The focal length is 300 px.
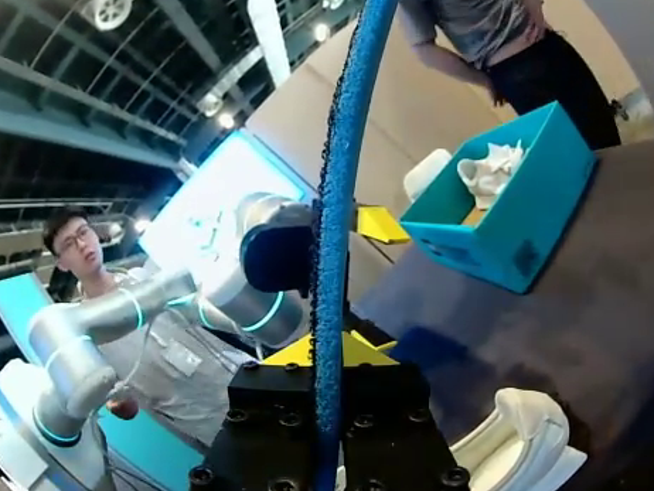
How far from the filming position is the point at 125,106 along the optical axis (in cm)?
424.3

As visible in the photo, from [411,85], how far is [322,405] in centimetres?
227.2

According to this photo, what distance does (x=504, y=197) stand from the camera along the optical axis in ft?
1.156

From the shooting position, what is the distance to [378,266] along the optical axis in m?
2.156

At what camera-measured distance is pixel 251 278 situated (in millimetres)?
286

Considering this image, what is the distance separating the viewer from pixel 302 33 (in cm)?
507.3

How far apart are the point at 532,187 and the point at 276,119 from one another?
6.333ft

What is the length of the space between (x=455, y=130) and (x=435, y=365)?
78.33 inches

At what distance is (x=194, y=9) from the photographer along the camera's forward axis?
345.0 centimetres

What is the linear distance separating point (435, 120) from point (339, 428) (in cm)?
224.1

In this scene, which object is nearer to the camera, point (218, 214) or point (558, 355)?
point (558, 355)

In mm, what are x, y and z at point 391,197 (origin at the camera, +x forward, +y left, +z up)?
(2063, -457, 338)

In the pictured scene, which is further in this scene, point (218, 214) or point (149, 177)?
point (149, 177)

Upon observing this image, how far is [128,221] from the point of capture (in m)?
5.794

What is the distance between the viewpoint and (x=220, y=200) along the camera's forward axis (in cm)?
181.9

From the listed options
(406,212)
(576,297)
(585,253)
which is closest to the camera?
(576,297)

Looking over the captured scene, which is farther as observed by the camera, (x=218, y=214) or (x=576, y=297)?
(x=218, y=214)

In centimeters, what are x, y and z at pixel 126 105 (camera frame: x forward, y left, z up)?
(424.7, 382.2, 256.8)

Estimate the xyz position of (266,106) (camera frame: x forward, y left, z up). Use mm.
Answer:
(1959, 439, 995)

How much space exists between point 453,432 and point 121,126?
6.446m

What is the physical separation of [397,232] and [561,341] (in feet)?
0.862

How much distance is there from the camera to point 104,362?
0.378 meters

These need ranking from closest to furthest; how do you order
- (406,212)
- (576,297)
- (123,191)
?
1. (576,297)
2. (406,212)
3. (123,191)
